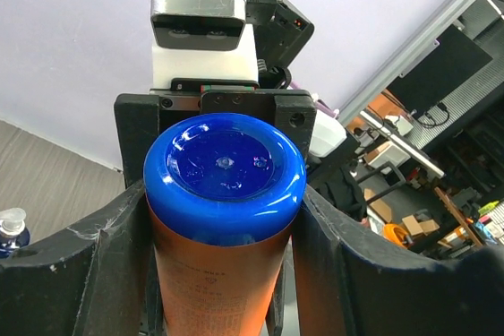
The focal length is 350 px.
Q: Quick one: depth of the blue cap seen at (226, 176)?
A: It's roughly 11.5 cm from the lens.
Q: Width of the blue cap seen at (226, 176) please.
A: The blue cap seen at (226, 176): about 5.2 cm.
